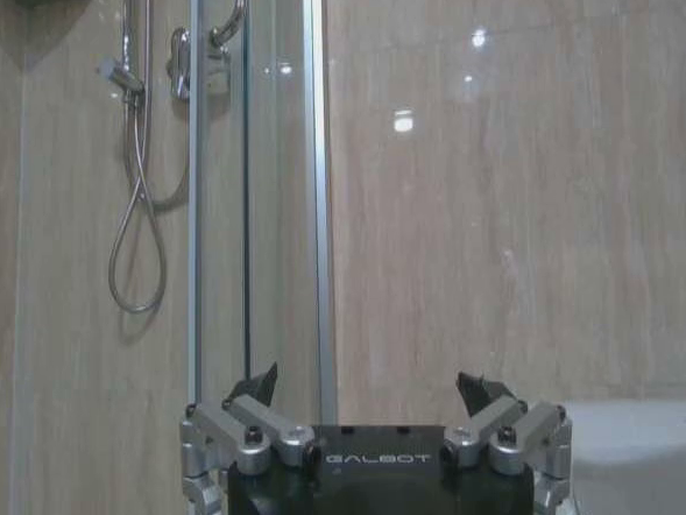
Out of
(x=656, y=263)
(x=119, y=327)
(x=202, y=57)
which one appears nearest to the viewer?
(x=202, y=57)

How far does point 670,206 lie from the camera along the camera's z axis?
30.17 inches

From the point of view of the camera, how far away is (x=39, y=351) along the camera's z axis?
3.236ft

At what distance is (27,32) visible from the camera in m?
1.098

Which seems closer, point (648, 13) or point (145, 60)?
point (648, 13)

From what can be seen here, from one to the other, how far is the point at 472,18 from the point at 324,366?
702mm

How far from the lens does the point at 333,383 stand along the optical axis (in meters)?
0.823

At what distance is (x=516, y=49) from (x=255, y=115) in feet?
2.122

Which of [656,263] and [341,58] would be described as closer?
[656,263]

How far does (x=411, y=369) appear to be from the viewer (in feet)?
2.751

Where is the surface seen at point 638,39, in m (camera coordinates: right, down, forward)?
(0.653, -0.361, 0.820)

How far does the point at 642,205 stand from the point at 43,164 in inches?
57.64

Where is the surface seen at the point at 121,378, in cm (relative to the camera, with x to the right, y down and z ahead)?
(-53.9, 22.0, 93.5)

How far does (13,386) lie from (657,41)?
1.649 meters

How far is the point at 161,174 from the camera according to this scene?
96.6cm

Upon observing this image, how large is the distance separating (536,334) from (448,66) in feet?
1.653

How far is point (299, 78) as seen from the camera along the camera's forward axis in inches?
36.01

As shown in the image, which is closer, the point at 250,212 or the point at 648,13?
the point at 250,212

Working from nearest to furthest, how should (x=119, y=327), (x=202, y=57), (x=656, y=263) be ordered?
(x=202, y=57) < (x=656, y=263) < (x=119, y=327)

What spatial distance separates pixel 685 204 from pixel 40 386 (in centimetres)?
152.1

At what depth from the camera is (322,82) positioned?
93.2cm

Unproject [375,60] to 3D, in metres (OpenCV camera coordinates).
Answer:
(0.079, -0.366, 0.939)

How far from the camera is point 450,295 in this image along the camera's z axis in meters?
0.847
